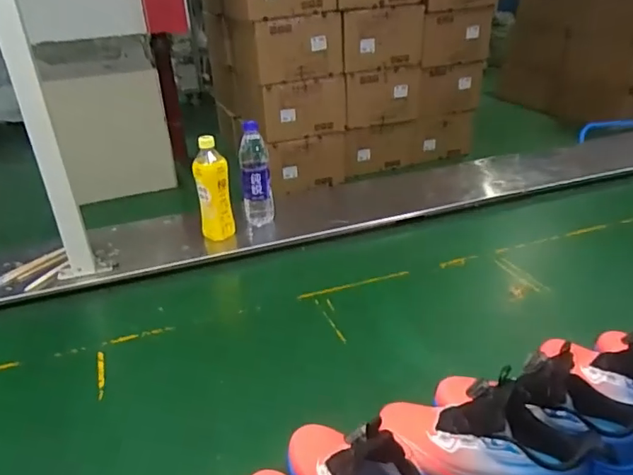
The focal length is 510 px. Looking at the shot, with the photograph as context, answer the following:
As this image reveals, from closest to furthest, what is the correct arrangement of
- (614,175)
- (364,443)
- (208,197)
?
(364,443), (208,197), (614,175)

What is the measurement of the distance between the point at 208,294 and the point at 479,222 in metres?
0.68

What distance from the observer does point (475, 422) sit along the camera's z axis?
54.7 cm

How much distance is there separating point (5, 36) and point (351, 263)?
0.76m

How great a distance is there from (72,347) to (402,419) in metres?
0.55

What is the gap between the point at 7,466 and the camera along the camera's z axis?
650mm

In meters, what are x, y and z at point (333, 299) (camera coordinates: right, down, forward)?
(0.030, 0.115, 0.942)

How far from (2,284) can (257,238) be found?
0.53 metres

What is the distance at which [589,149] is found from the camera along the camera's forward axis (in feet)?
6.33

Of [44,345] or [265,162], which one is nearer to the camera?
[44,345]

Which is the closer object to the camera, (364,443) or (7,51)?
(364,443)

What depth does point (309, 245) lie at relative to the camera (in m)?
1.13

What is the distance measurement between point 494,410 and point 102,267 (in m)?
0.80

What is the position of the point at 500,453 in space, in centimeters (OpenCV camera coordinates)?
(18.9, 22.3, 52.4)

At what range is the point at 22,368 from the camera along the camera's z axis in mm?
765

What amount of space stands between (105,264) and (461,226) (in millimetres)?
808

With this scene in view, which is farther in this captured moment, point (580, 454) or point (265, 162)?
point (265, 162)

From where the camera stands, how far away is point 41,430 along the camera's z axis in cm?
69.7

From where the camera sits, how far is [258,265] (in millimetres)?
1075

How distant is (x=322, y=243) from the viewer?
1.14m

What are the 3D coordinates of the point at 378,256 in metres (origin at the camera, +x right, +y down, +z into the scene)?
(0.134, 0.044, 1.133)

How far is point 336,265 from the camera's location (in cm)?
110.7

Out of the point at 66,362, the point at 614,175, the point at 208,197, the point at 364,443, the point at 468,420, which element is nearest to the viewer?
the point at 364,443
